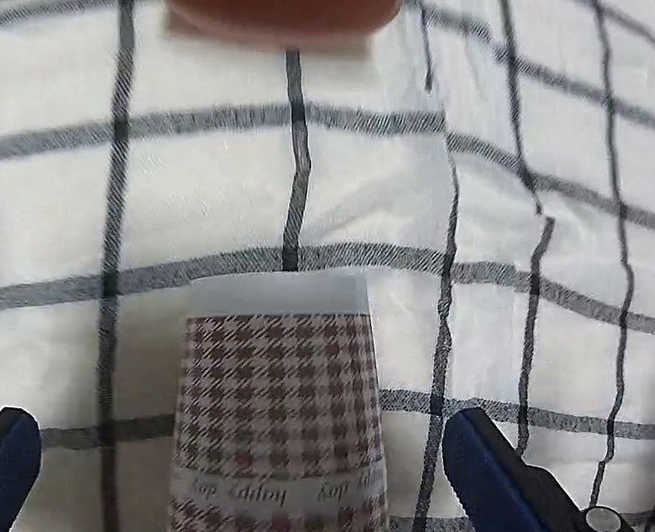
Depth-wise, how much farther is pixel (495, 118) than pixel (177, 374)?
1.2 inches
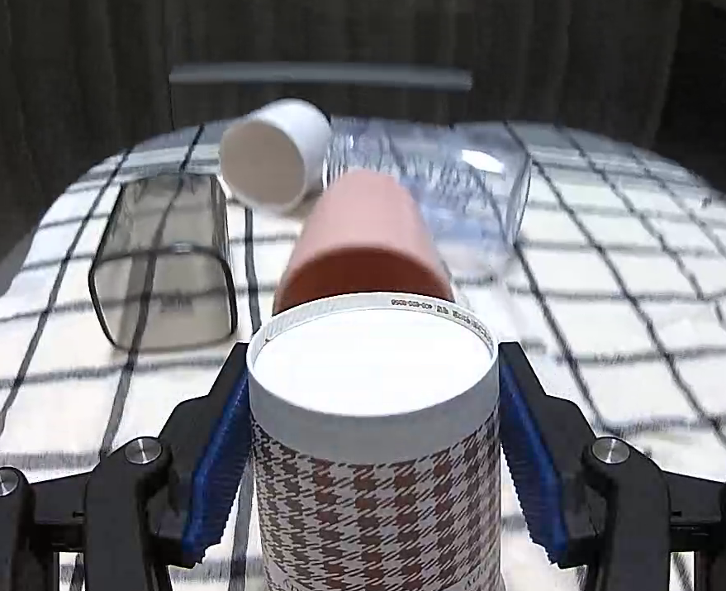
Depth-wise, how much farther is pixel (528, 306) than pixel (366, 240)?
3.4 inches
